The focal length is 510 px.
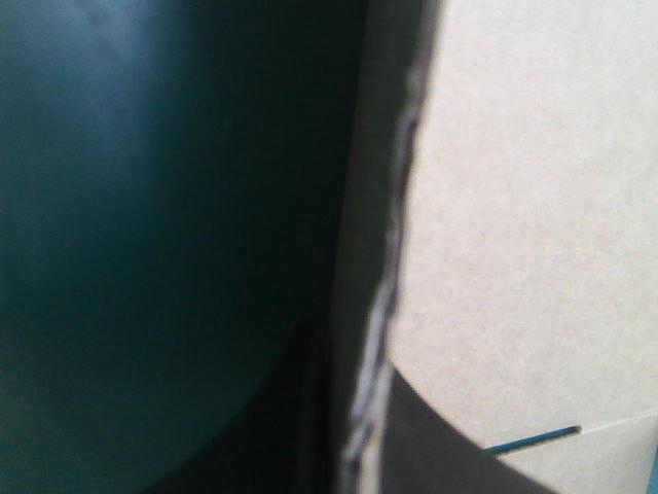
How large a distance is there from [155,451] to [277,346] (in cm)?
4.3

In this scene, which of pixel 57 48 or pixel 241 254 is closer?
pixel 57 48

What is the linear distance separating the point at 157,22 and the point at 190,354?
0.08 m

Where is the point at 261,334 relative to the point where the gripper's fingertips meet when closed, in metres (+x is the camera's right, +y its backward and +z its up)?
(-0.019, -0.021, 0.000)

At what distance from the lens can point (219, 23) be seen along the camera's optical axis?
0.381ft

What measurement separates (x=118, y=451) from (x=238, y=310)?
0.05m

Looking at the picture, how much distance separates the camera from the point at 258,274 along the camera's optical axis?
136 mm

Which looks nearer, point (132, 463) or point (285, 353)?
point (285, 353)

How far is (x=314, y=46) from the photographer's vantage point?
127mm

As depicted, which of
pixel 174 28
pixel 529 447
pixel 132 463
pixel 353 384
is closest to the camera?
pixel 353 384

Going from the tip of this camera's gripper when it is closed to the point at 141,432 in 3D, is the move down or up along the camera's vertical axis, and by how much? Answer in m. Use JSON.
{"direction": "down", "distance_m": 0.024}

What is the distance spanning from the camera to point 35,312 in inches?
4.59

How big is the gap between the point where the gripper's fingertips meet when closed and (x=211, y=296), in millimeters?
35

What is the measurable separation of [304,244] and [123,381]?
57 millimetres

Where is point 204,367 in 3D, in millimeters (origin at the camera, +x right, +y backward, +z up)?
(-32, -137, -39)

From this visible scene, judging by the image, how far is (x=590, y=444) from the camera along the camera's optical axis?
216 mm

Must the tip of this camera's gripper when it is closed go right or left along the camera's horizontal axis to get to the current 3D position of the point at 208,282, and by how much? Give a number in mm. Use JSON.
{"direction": "left", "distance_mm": 32}

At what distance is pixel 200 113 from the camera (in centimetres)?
11.9

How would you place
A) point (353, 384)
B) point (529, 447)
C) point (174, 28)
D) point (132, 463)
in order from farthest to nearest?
point (529, 447) > point (132, 463) > point (174, 28) > point (353, 384)

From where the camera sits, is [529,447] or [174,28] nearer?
[174,28]

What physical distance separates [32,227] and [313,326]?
0.213 feet

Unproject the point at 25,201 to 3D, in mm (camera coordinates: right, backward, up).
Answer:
(-64, -110, 4)

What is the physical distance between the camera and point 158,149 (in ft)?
0.39

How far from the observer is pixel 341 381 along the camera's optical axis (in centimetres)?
9.6

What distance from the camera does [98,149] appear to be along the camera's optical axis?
0.11m

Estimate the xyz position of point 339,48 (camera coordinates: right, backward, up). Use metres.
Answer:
(0.004, -0.129, 0.044)

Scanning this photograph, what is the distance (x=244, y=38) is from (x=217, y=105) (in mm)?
17
